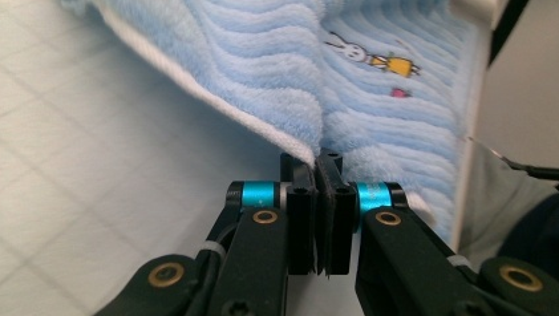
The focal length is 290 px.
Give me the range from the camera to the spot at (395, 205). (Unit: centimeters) It's 7.9 cm away.
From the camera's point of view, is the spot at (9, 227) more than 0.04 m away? yes
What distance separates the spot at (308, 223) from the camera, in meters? Close to 0.076 m.
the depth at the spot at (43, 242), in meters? Approximately 0.086 m.
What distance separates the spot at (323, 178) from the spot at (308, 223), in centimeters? Around 1.4 cm, point to point.
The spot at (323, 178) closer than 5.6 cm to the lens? no
